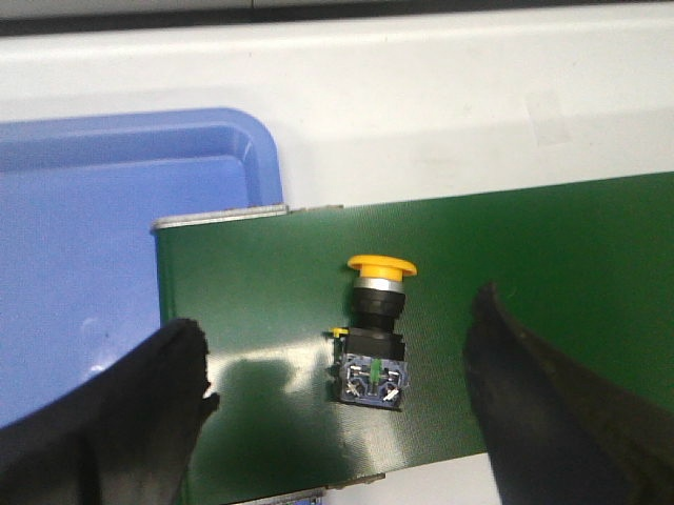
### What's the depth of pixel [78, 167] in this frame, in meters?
0.354 meters.

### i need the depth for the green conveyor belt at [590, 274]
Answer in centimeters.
32.0 centimeters.

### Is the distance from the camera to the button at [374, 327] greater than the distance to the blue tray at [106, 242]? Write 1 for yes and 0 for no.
0

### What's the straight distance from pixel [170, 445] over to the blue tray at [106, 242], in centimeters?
28.5 centimeters.

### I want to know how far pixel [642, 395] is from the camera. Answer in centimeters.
30.8 centimeters.

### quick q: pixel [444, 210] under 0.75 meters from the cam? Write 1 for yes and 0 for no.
1

